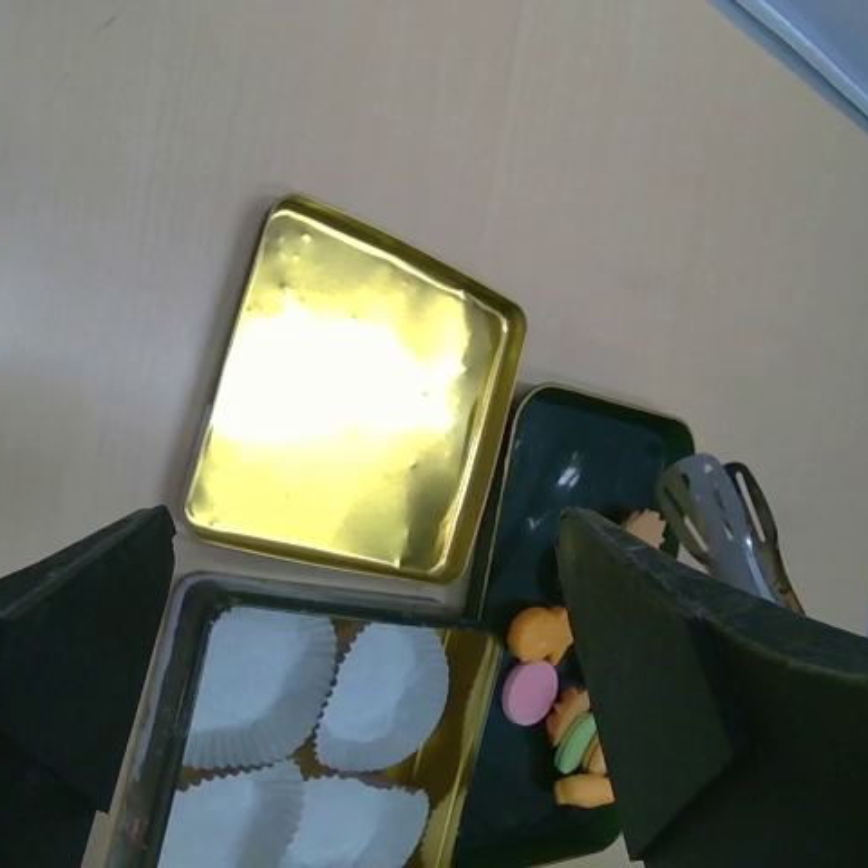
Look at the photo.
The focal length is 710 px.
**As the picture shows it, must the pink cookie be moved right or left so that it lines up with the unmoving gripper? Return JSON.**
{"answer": "left"}

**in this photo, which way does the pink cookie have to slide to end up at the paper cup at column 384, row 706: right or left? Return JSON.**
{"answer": "left"}

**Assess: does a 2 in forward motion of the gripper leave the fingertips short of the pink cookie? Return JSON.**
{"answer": true}

